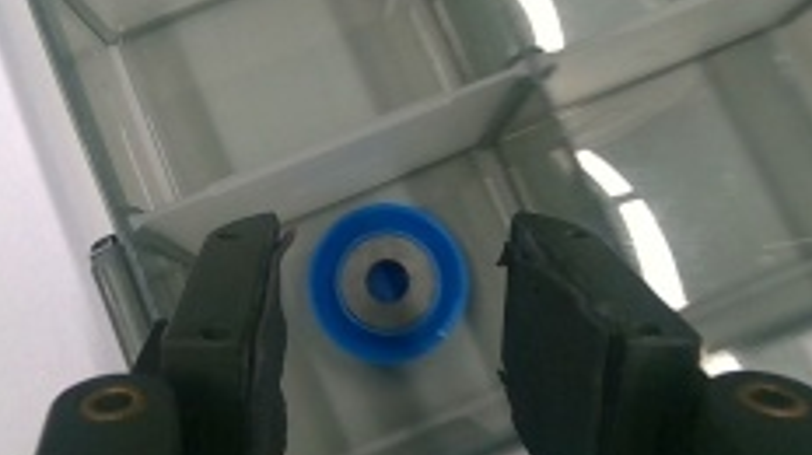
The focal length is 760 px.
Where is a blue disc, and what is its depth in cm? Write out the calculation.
Location: (386, 271)
Opposite edges: (354, 216), (422, 354)
Size in pixels = sqrt((422 - 354)^2 + (354 - 216)^2) = 154 px
Real size: about 2.8 cm
Distance from the camera = focal length * real size / size in pixels = 760 * 2.8 / 154 = 13.8 cm
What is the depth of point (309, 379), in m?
0.145
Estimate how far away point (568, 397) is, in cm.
7.5
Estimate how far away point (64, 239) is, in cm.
15.2
